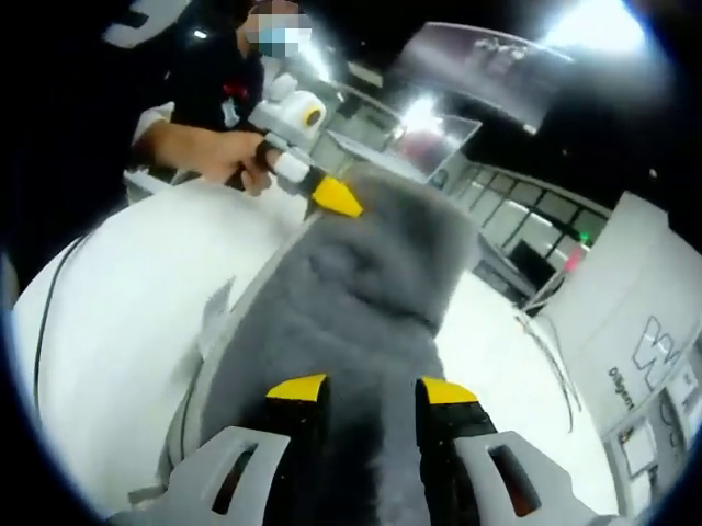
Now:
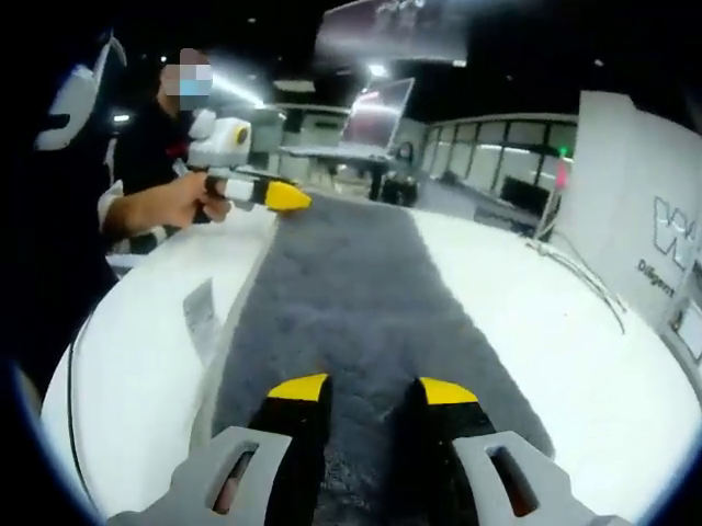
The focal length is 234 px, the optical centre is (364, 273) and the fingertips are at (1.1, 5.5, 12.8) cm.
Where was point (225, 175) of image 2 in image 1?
[281, 147]
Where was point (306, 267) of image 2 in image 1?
[322, 278]
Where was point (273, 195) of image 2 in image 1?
[324, 190]
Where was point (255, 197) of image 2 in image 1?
[304, 183]
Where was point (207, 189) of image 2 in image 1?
[257, 154]
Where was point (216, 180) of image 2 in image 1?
[270, 147]
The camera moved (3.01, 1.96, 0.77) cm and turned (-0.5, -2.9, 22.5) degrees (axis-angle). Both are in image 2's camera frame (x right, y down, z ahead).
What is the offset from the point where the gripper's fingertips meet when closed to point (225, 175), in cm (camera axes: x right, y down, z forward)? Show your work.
Same point in image 1: (281, 147)
Lens distortion: too large to triangulate
Depth by eye ≈ 21.3 cm
Right of the camera ≈ -15.8 cm
Down from the camera ≈ -11.1 cm
From the fingertips = (right, down, depth) - fingertips = (-15.8, -11.1, 21.3) - (1.1, 5.5, 12.8) = (-16.9, -16.6, 8.5) cm
Between the fingers? no
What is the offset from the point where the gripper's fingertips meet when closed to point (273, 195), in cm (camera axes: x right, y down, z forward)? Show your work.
Same point in image 1: (324, 190)
Lens distortion: too large to triangulate
Depth by eye ≈ 23.0 cm
Right of the camera ≈ -9.9 cm
Down from the camera ≈ -8.5 cm
From the fingertips = (right, down, depth) - fingertips = (-9.9, -8.5, 23.0) - (1.1, 5.5, 12.8) = (-11.0, -14.0, 10.2) cm
Between the fingers? no
